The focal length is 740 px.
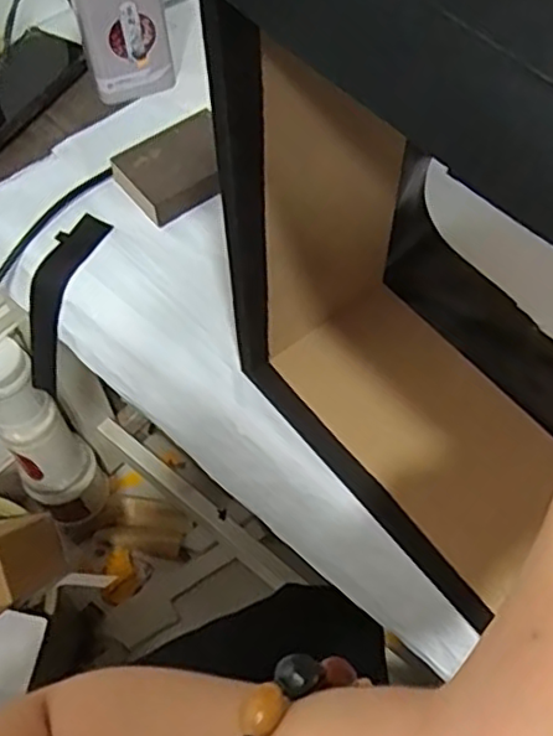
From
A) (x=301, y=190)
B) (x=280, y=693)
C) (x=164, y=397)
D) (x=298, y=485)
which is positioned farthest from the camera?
(x=164, y=397)

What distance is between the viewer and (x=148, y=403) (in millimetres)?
563

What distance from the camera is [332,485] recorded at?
0.493 meters

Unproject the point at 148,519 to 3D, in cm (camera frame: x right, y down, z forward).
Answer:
(-21.0, 24.8, 122.3)

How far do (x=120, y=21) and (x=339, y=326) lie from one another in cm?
32.0

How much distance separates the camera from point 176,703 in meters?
0.278

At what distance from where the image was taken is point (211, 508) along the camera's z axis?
1.081 metres

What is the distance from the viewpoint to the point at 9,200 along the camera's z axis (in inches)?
24.23

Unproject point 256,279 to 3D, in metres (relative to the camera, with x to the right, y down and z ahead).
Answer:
(-0.012, -0.053, 0.442)

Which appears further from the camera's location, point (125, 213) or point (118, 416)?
point (118, 416)

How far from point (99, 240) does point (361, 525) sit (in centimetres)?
29.6

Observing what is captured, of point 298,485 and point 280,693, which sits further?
point 298,485

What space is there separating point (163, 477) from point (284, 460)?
663mm

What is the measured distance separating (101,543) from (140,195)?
762 millimetres

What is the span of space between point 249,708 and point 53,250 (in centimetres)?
45.0

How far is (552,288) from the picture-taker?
1.765ft

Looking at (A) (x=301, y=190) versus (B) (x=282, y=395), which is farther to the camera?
(B) (x=282, y=395)

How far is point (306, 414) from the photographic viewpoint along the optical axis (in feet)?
1.643

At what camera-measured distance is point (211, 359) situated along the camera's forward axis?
0.536 meters

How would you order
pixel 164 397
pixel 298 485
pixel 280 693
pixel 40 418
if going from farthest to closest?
pixel 40 418 → pixel 164 397 → pixel 298 485 → pixel 280 693

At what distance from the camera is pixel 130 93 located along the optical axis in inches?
26.34

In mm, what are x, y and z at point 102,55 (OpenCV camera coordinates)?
(-150, -269, 634)

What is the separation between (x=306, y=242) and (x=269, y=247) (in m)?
0.035
